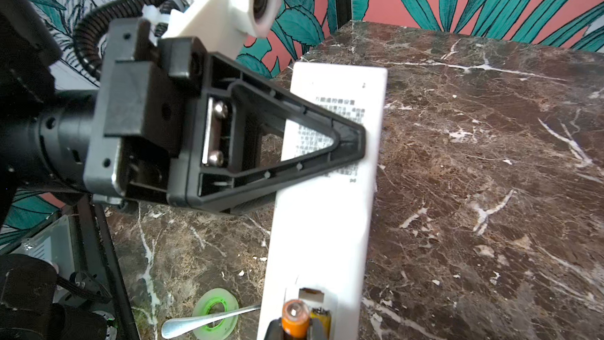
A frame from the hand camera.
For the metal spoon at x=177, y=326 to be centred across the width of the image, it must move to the right.
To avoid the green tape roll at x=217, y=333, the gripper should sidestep right.
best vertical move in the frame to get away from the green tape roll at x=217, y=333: up
